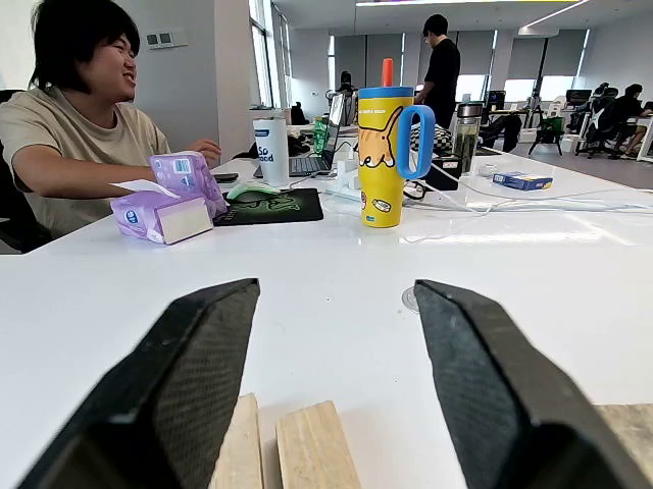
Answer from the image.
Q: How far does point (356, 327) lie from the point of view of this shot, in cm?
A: 28.6 centimeters from the camera.
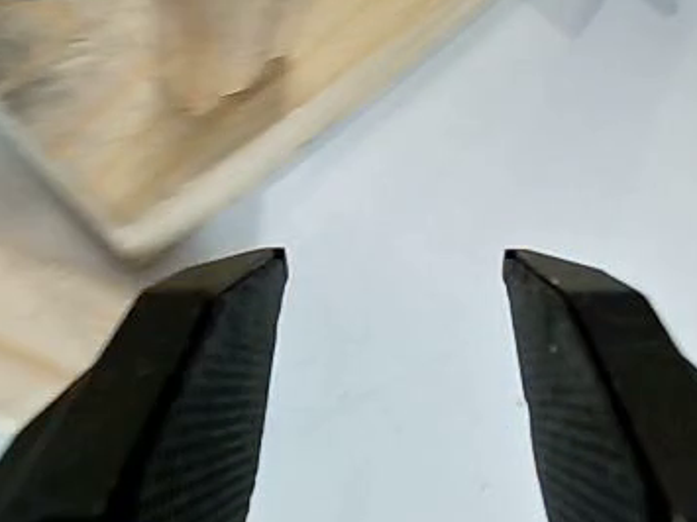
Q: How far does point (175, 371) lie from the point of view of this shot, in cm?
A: 6.4 centimeters from the camera.
